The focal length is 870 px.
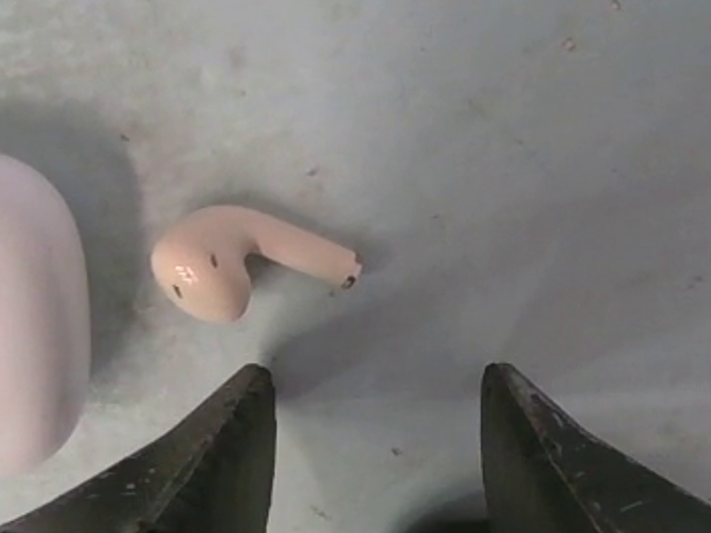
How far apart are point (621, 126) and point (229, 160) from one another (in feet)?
0.197

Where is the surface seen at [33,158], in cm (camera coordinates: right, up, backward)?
(-5.0, 1.7, -13.5)

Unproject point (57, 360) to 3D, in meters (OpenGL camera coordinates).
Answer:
(-0.043, -0.014, -0.126)

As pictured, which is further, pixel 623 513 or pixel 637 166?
pixel 637 166

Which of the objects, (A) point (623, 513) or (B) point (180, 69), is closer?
(A) point (623, 513)

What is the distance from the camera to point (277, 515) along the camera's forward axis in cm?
16.4

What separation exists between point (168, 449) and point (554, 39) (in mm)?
78

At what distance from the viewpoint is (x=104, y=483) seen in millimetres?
94

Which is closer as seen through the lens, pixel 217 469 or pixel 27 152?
pixel 217 469

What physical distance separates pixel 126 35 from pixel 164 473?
0.215ft

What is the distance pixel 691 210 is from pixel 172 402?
9.3cm

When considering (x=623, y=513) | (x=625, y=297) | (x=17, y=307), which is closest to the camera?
(x=623, y=513)

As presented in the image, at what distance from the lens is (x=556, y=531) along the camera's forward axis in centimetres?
8.3

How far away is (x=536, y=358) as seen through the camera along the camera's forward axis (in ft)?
0.488

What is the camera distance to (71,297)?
12.5cm

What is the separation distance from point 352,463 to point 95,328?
0.051 meters

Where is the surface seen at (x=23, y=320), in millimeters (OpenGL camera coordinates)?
(-46, -7, -121)

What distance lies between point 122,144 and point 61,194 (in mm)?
13

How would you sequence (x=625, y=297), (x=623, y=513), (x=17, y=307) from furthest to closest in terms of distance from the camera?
(x=625, y=297)
(x=17, y=307)
(x=623, y=513)

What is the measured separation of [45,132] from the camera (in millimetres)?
133

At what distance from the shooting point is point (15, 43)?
0.128 m

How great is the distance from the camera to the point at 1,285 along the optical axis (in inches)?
4.67

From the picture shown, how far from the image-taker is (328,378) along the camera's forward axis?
0.495 ft
